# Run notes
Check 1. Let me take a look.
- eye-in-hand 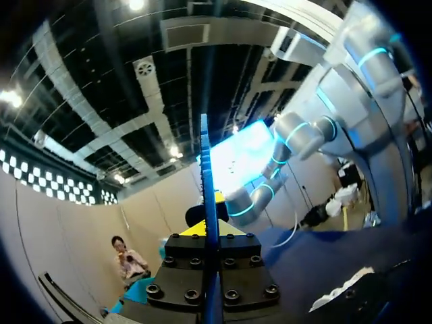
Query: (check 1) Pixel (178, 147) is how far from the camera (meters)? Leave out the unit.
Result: 7.1
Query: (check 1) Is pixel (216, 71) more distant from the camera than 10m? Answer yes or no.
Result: No.
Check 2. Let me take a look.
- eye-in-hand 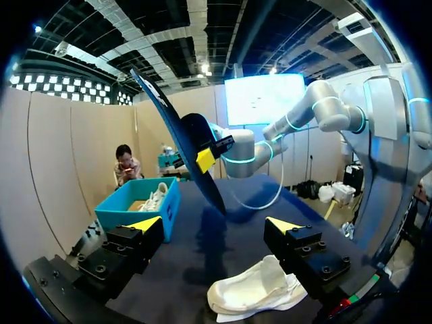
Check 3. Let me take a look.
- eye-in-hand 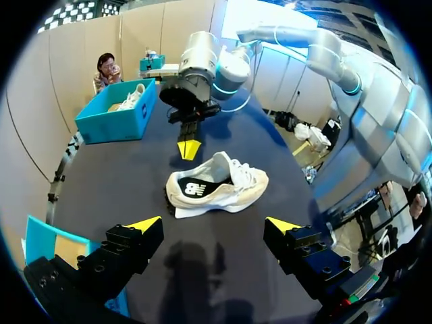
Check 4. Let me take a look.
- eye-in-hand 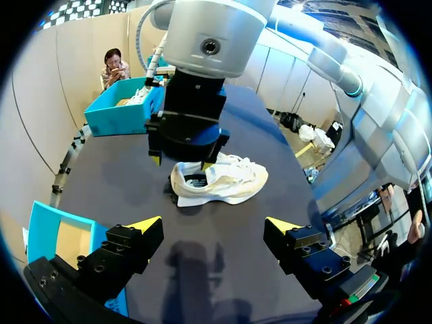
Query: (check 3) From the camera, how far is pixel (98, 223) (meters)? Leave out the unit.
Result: 0.3
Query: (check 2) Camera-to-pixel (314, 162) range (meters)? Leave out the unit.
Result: 2.1
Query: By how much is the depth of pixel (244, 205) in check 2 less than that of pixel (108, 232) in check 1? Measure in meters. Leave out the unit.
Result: 1.1
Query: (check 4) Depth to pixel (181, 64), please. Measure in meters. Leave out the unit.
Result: 0.1
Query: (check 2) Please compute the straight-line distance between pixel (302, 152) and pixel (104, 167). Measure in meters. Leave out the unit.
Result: 3.3
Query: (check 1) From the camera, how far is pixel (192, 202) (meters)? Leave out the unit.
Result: 2.2
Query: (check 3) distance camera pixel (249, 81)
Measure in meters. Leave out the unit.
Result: 2.0
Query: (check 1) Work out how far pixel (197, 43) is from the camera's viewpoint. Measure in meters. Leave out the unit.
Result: 3.6
